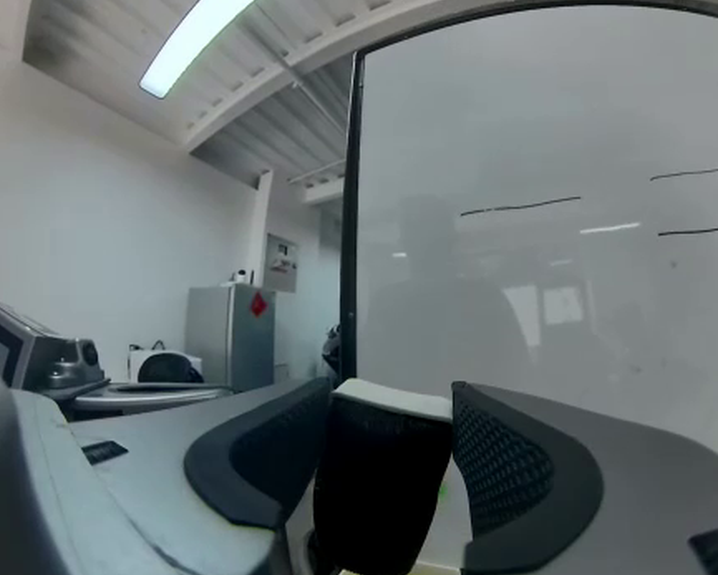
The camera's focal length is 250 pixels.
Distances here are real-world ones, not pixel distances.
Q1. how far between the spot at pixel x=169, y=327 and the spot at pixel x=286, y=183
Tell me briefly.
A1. Close to 2282 millimetres.

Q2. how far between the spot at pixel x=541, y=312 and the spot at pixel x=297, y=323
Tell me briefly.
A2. Close to 3434 millimetres.

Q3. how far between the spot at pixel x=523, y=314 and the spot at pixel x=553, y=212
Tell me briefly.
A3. Close to 108 millimetres.

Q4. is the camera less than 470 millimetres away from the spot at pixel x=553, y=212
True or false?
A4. True.

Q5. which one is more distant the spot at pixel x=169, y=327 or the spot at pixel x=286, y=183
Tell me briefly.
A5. I think the spot at pixel x=286, y=183.

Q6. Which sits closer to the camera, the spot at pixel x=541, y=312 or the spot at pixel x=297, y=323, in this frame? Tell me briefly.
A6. Looks like the spot at pixel x=541, y=312.

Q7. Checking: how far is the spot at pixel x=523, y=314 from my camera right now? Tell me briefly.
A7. 207 millimetres or so.

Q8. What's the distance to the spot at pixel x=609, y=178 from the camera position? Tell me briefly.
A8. About 167 millimetres from the camera.

